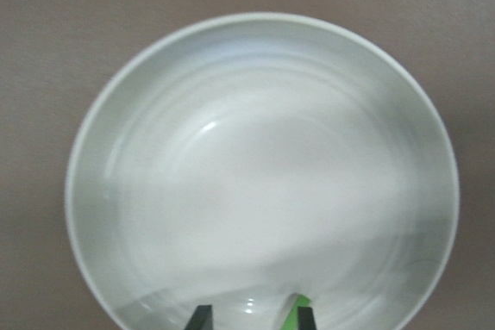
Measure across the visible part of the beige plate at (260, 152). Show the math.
Physical size ≈ 19.4 cm
Edges: (76, 260), (447, 134)
Apparent size = √((447 - 76)² + (260 - 134)²) = 392 px
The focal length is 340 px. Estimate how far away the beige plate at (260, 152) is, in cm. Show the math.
Distance = focal length · physical size / apparent size = 340 · 19.4 / 392 = 16.8 cm
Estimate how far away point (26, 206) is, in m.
0.19
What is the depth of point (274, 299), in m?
0.20
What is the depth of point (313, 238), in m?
0.20
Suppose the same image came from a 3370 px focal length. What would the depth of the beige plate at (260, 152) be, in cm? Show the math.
Distance = focal length · physical size / apparent size = 3370 · 19.4 / 392 = 166.8 cm
